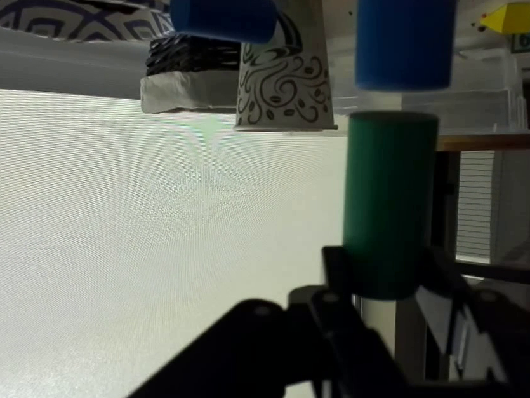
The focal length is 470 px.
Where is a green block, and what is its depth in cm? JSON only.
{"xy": [390, 194], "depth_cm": 14.3}
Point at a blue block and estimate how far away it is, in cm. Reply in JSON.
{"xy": [404, 44], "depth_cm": 13.3}
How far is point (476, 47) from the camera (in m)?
0.573
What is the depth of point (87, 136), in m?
0.652
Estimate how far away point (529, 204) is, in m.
1.342
